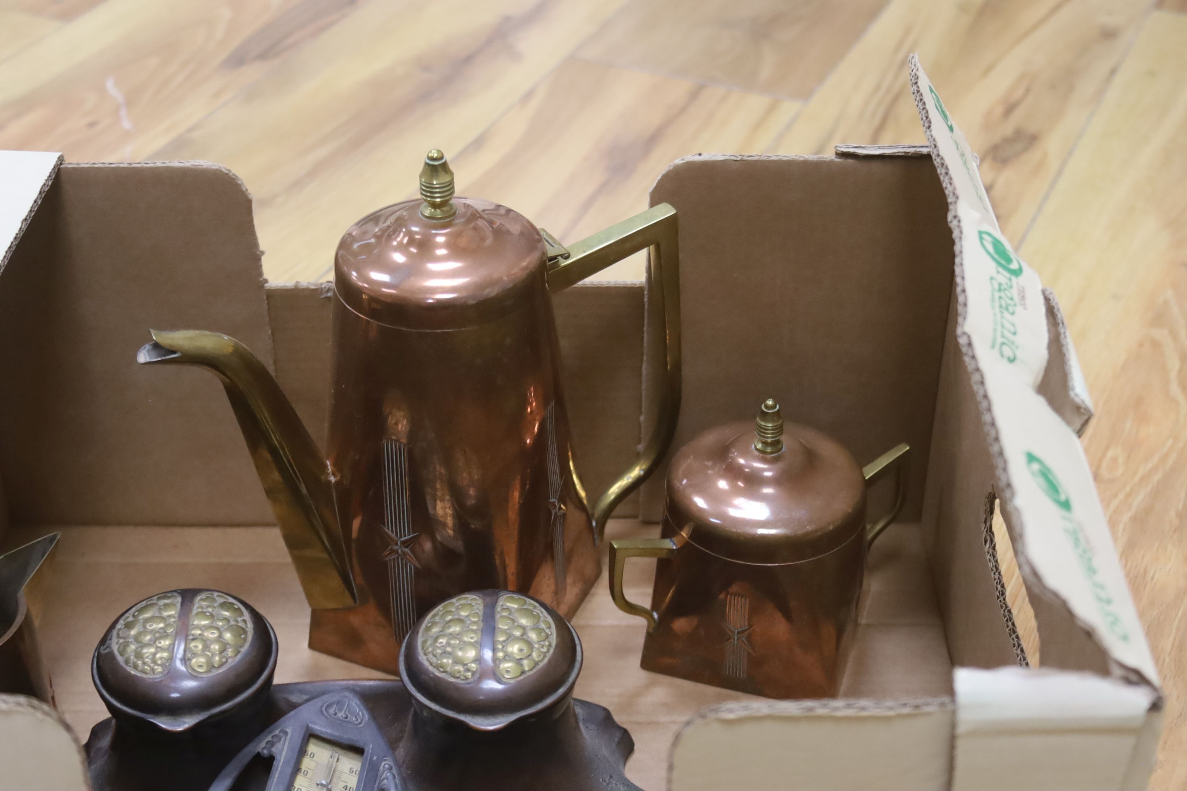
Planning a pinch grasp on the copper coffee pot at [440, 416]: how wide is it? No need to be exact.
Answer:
To fit around the copper coffee pot at [440, 416], the fingers should spread 0.23 meters.
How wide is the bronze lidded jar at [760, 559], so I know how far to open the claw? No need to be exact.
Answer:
The width across the bronze lidded jar at [760, 559] works out to 0.14 meters.
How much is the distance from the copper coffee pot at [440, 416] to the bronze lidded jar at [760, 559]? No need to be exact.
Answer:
Taking depth into account, the copper coffee pot at [440, 416] and the bronze lidded jar at [760, 559] are 0.17 meters apart.
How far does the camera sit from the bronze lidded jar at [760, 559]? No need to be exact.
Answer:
The estimated depth of the bronze lidded jar at [760, 559] from the camera is 0.91 meters.
